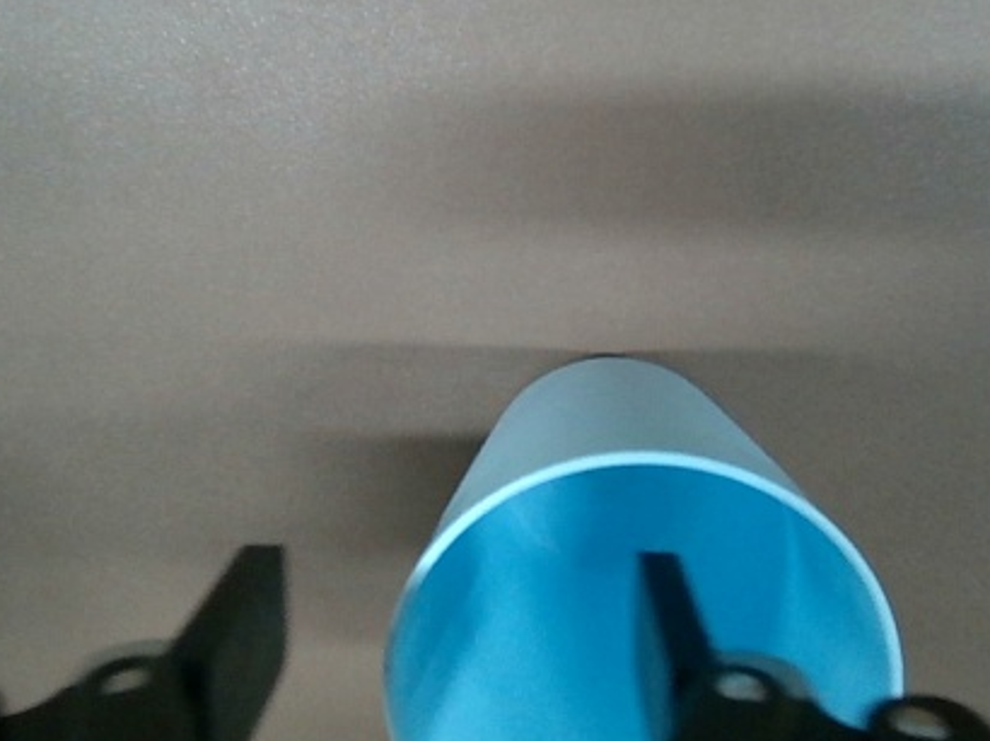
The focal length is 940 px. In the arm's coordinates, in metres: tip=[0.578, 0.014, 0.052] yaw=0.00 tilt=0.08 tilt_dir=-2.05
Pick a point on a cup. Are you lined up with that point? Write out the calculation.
Cup: at (558, 701)
Where the gripper would land: (461, 610)
Error right in the image ~ 0.017 m
Error up in the image ~ -0.024 m
Image right, in the arm's axes = (cos(yaw), sin(yaw)) = (cos(0.00), sin(0.00)) = (1.000, 0.000)
Image up, in the arm's axes = (-sin(yaw), cos(yaw)) = (0.000, 1.000)
Move = error right * image right + error up * image up = 0.017 * (1.000, 0.000) + (-0.024) * (0.000, 1.000) = (0.017, -0.024) m
Goal = tip + move = (0.578, 0.014) + (0.017, -0.024) = (0.595, -0.010) m
Length of the move = sqrt(0.017**2 + (-0.024)**2) = 0.029 m
Lined up (within 0.02 m)? 0.029 >= 0.02, so no
